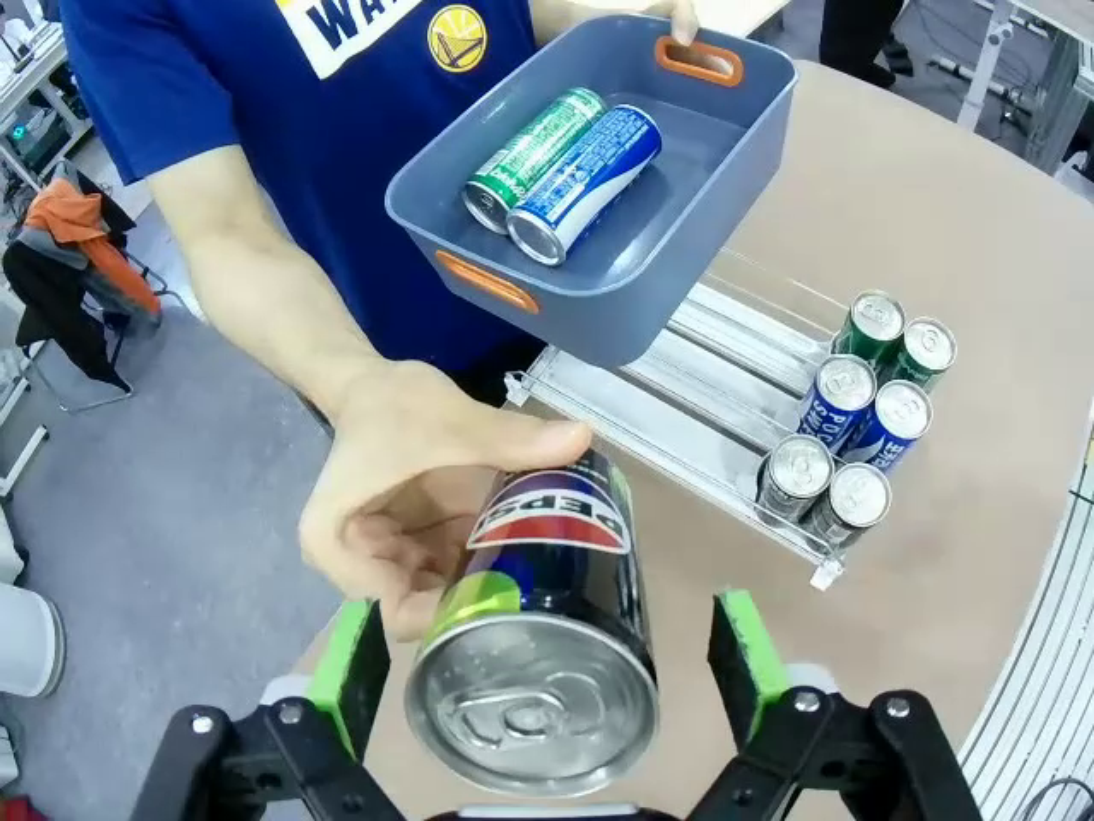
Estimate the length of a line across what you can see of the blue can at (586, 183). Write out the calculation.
True size ~ 4.7 cm
Endpoints: (559, 159), (609, 204)
Size in pixels = sqrt((609 - 559)**2 + (204 - 159)**2) = 67 px
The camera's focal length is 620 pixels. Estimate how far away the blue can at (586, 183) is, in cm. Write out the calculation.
Distance = focal length * true size / size in pixels = 620 * 4.7 / 67 = 43.5 cm
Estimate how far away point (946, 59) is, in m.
2.00
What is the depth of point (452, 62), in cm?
45.5
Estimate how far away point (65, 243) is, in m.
1.48
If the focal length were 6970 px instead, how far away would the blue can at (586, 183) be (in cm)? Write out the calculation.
Distance = focal length * true size / size in pixels = 6970 * 4.7 / 67 = 488.9 cm
